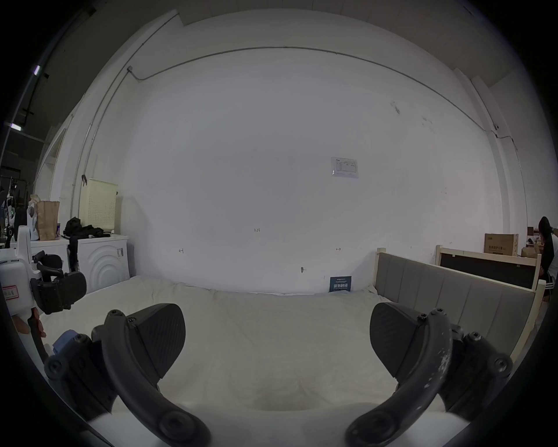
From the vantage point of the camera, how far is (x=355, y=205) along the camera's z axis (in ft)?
3.924

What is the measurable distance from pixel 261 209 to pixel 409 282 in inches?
42.63

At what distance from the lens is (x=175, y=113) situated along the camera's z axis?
1232 mm

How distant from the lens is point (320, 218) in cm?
119.6

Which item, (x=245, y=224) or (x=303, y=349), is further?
(x=245, y=224)

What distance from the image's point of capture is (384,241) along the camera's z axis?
46.61 inches

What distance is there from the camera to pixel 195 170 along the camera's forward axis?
3.993ft

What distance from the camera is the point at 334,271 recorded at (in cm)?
118.2

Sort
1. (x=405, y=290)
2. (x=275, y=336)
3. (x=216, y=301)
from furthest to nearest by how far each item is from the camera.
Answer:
(x=216, y=301) > (x=405, y=290) > (x=275, y=336)

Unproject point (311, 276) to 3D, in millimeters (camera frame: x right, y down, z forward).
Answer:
(246, 394, 1182)

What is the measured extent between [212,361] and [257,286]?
2.526ft

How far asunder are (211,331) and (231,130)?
4.661ft

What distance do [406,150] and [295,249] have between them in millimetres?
1458

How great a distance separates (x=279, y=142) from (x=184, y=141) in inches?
34.16

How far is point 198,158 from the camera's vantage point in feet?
4.000

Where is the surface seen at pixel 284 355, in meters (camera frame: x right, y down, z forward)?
(0.019, 0.489, 0.489)

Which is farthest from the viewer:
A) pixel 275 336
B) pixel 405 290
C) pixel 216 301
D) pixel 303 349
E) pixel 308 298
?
pixel 308 298

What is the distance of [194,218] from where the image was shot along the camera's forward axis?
3.960 ft

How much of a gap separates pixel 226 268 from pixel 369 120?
5.978 ft

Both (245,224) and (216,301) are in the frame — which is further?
(245,224)

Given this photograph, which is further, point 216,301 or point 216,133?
point 216,133

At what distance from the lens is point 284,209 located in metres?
1.201

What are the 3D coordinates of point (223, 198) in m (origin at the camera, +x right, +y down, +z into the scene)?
(-0.423, -0.192, 1.208)
